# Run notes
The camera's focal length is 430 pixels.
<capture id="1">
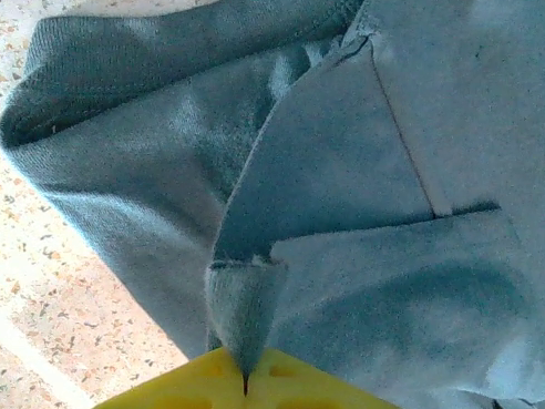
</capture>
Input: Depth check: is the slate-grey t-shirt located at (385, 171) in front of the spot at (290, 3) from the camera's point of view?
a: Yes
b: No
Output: b
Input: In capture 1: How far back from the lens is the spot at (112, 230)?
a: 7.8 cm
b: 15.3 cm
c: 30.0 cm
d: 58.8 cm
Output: b
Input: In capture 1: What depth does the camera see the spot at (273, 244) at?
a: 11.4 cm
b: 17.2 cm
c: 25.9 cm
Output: b
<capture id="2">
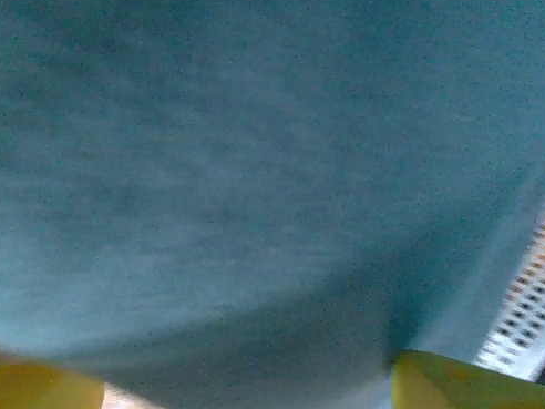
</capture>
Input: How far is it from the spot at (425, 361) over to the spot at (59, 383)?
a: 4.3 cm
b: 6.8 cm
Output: b
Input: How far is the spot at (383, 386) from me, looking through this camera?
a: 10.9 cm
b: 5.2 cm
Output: a
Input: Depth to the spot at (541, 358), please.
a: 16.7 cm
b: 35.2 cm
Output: b
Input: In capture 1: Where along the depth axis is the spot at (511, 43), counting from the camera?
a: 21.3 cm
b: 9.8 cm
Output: a
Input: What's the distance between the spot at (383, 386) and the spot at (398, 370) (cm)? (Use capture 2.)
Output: 2.0 cm
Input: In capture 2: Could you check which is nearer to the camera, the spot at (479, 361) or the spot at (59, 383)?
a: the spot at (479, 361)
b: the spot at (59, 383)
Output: b
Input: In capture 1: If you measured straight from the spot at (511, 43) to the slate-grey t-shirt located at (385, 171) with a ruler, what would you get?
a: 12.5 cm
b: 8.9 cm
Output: b
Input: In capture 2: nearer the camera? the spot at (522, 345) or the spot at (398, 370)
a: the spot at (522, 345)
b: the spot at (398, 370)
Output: b
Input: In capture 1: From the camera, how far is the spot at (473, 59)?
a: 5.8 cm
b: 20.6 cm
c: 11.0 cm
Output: b
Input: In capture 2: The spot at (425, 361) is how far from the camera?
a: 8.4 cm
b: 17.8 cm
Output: a
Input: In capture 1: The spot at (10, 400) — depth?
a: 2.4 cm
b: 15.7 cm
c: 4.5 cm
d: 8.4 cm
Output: b
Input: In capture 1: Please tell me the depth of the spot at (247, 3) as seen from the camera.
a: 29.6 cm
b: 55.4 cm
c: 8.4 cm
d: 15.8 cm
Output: d
